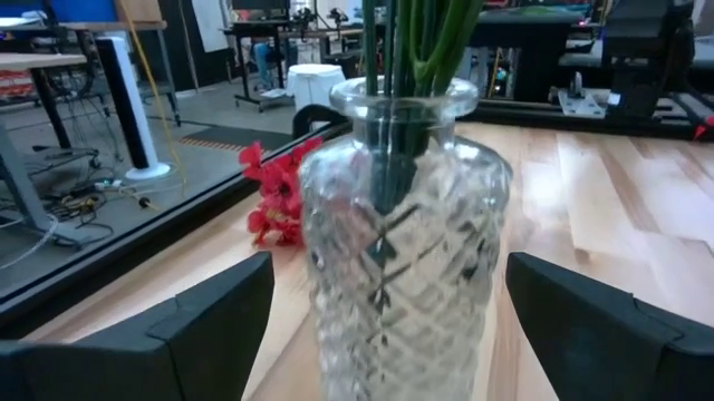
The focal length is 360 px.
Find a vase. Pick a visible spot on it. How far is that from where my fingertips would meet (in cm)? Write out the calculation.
Where the fingertips would meet: at (393, 267), depth ≈ 11.0 cm
Vase: at (405, 185), depth ≈ 7.8 cm
Ahead = object depth − fingertip depth = 7.8 − 11.0 = -3.2 cm
Right of the fingertips ≈ 0.0 cm
Down from the fingertips ≈ -2.3 cm
Straight-line distance = √(ahead² + right² + down²) = √((-3.2)² + 0.0² + (-2.3)²) = 3.9 cm
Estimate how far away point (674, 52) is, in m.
0.429
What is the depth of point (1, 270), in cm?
163.7
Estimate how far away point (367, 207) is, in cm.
7.9
